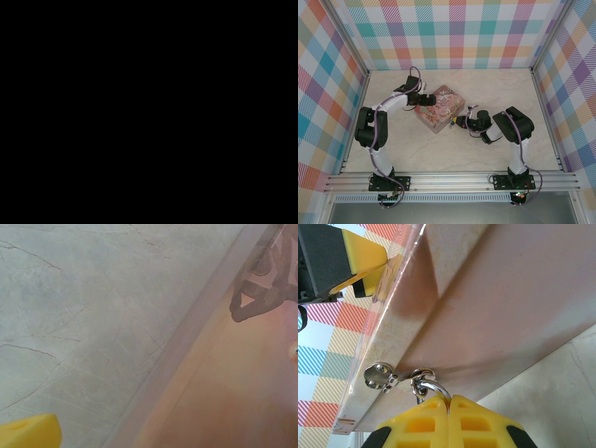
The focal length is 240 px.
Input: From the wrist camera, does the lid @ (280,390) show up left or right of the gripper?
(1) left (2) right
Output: 2
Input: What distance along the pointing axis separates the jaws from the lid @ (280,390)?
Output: 0.6 cm
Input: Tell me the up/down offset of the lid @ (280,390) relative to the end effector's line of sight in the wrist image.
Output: 1.3 cm up
